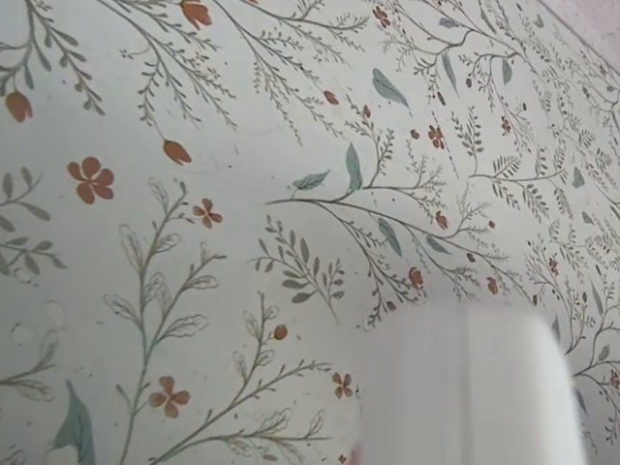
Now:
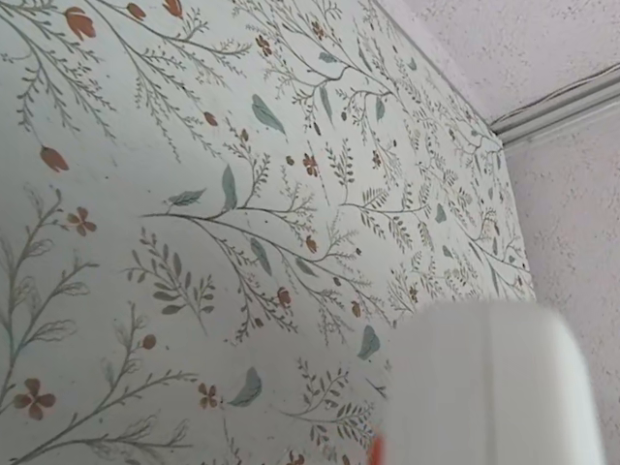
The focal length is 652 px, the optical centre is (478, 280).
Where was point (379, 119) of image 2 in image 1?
[506, 83]
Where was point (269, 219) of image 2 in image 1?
[397, 197]
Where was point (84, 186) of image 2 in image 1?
[208, 177]
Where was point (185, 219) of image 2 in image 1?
[310, 203]
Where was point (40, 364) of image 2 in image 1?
[173, 361]
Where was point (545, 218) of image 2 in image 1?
out of view
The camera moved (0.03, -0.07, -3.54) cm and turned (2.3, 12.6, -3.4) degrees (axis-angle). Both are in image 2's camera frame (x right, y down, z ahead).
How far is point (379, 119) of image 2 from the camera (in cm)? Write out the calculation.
In image 1: (506, 83)
Lens distortion: small, but non-square pixels can throw off triangulation
Estimated depth: about 59.1 cm
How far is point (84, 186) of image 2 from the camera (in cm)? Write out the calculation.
In image 1: (208, 177)
Lens distortion: small, but non-square pixels can throw off triangulation
Estimated depth: about 28.6 cm
